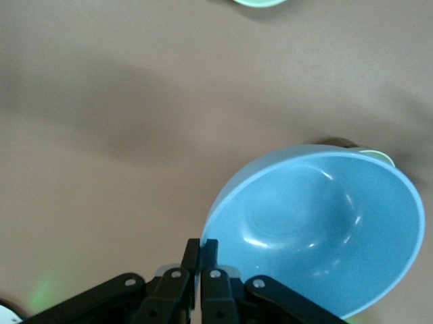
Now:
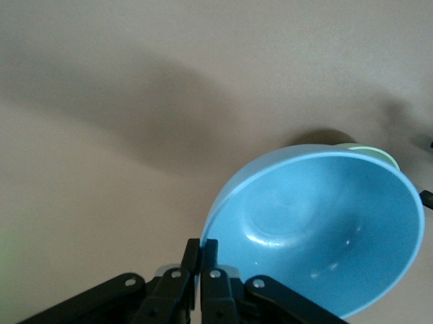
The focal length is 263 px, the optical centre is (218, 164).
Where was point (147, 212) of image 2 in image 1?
[195, 224]
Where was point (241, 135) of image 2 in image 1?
[267, 152]
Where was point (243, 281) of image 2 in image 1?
moved
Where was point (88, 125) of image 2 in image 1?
[145, 162]
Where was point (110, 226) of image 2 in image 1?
[165, 240]
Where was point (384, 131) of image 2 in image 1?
[378, 134]
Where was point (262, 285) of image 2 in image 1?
on the gripper
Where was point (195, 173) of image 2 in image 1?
hidden
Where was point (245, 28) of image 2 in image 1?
[264, 72]
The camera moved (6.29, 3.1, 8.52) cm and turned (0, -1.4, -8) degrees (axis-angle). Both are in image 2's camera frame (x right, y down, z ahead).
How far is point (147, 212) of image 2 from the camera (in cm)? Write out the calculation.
In image 1: (195, 224)
Lens distortion: small
With the camera's turn undone = (195, 224) rotated by (0, 1.4, 8) degrees = (193, 221)
Shift in x = 193 - 147 = 46 px
Pixels from centre = 193 - 218 = -25 px
Depth = (focal length × move right - pixels from centre × move ahead) / shift = (263 × 6.29 - (-25) × 8.52) / 46 = (1654.27 - (-213)) / 46 = 1867.27 / 46 = 40.6 cm
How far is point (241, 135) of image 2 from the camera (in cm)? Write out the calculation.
In image 1: (267, 152)
Lens distortion: small
With the camera's turn undone = (267, 152) rotated by (0, 1.4, 8) degrees = (275, 159)
Shift in x = 275 - 241 = 34 px
Pixels from centre = 275 - 218 = 57 px
Depth = (focal length × move right - pixels from centre × move ahead) / shift = (263 × 6.29 - 57 × 8.52) / 34 = (1654.27 - 485.64) / 34 = 1168.63 / 34 = 34.4 cm
